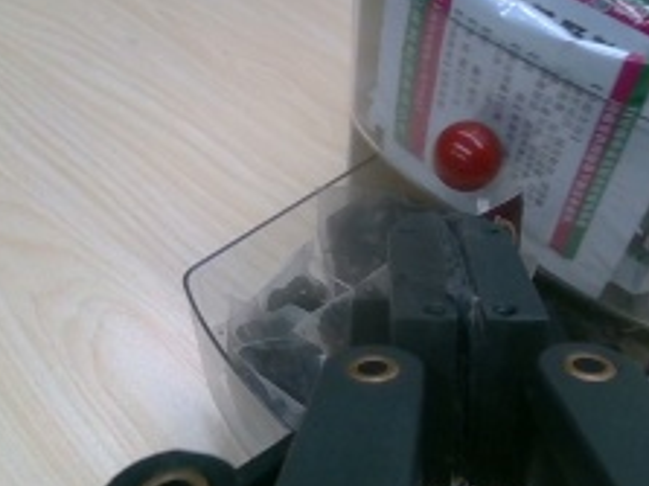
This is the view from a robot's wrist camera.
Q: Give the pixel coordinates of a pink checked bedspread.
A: not found
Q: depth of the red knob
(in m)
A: about 0.148 m
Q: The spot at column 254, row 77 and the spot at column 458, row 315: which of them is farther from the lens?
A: the spot at column 254, row 77
